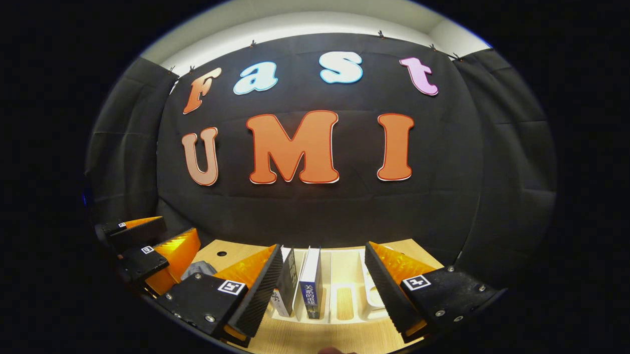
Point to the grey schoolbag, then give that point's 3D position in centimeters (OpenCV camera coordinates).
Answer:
[199,270], at (-45.1, 40.3, 39.4)

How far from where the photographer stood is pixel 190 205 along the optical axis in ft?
2.317

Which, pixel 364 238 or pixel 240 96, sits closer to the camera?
pixel 240 96

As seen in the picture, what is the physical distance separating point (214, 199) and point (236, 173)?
0.715 ft

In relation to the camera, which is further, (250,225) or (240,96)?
(250,225)

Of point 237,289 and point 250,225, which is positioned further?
point 250,225

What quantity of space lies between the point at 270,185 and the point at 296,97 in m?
0.407

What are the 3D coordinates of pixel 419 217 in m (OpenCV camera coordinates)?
(0.507, 0.217, 0.637)

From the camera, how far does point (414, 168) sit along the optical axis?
22.70 inches

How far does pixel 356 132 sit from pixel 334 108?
0.431ft

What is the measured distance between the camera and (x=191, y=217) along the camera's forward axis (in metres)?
0.729

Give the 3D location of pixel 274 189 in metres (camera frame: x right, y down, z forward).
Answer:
(-0.165, 0.057, 0.635)

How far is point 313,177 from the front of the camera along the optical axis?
60.3 centimetres

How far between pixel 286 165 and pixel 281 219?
0.277 m

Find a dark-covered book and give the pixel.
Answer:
[286,283]

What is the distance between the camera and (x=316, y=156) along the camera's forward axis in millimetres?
579

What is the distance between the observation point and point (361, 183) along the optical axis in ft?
1.979

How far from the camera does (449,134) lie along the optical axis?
1.744 ft

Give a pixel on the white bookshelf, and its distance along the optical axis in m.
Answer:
(347, 276), 0.423 m

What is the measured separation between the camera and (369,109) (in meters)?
0.531
